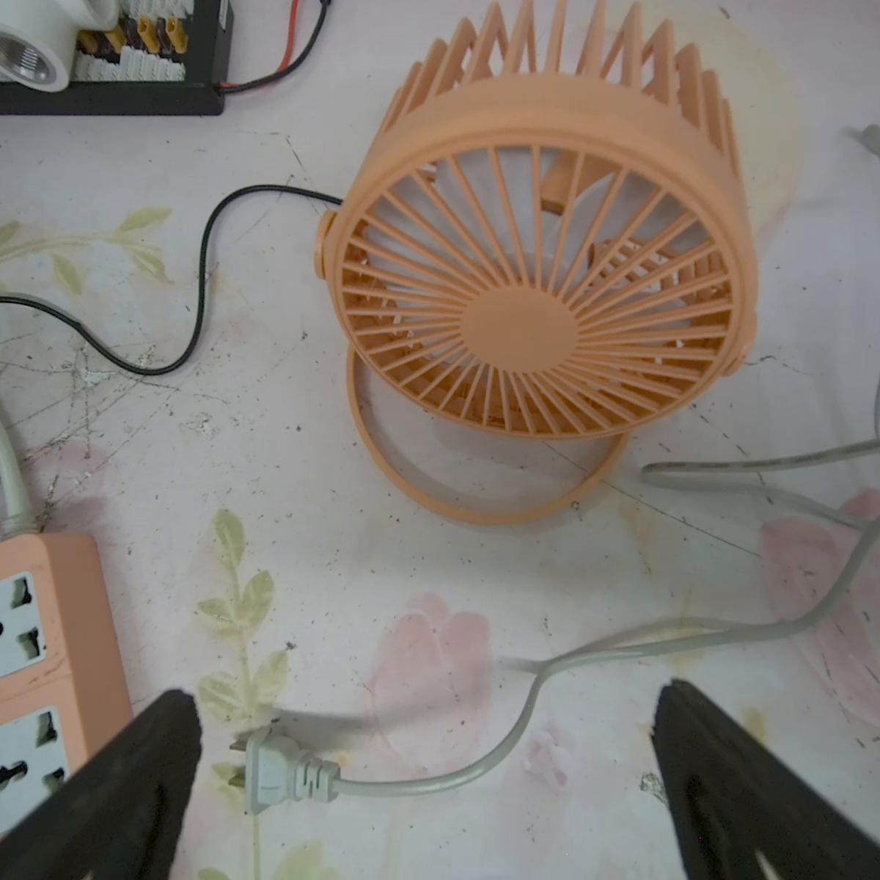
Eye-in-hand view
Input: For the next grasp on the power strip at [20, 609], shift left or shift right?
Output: left
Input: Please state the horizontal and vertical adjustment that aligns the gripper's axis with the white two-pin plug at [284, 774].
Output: left: 5.5 centimeters and down: 11.2 centimeters
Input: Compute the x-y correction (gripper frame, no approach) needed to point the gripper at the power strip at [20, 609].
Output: left: 16.2 centimeters and down: 6.0 centimeters
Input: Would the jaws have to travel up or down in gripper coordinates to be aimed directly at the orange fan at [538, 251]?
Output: up
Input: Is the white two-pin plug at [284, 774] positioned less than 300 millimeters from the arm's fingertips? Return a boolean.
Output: true
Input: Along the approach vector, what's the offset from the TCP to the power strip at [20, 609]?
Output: 8.2 centimeters
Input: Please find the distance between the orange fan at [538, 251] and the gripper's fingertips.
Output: 10.7 centimeters
